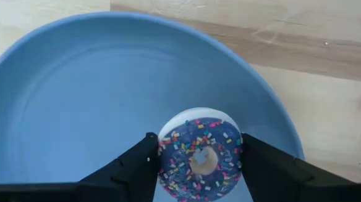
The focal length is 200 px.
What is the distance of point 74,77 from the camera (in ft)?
0.395

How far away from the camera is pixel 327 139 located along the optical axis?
127 millimetres

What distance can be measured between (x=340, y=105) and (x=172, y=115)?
10.3 cm

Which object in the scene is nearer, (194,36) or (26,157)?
(194,36)

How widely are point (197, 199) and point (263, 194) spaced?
0.029 metres

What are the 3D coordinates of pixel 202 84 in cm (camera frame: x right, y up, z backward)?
(1.2, 0.9, -11.3)

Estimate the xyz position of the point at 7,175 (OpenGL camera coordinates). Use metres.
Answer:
(-0.118, -0.051, -0.133)

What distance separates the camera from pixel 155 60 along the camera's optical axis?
113mm

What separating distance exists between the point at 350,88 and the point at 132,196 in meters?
0.134

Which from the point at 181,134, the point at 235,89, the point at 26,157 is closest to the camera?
the point at 181,134

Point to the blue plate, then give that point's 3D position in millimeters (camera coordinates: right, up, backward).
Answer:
(74,117), at (-70, -11, -131)

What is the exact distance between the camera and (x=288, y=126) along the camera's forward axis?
4.20 inches

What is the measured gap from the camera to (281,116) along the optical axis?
0.106 meters

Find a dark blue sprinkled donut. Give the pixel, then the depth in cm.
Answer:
(198,155), 9.0 cm

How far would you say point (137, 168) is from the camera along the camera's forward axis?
6.7 centimetres

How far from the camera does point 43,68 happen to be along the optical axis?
0.114 m

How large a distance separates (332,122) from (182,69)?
0.326 feet

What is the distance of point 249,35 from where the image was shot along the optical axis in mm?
117

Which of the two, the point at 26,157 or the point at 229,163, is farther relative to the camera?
the point at 26,157
